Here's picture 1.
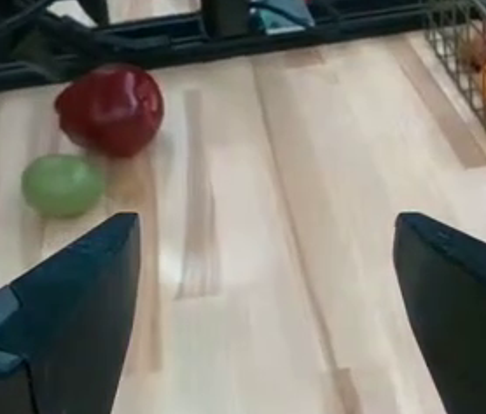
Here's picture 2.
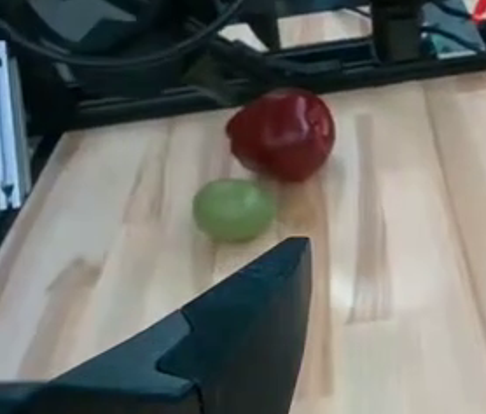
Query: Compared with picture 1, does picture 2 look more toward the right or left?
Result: left
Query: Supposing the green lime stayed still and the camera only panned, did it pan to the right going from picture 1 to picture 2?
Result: no
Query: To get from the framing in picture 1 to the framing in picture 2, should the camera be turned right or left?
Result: left
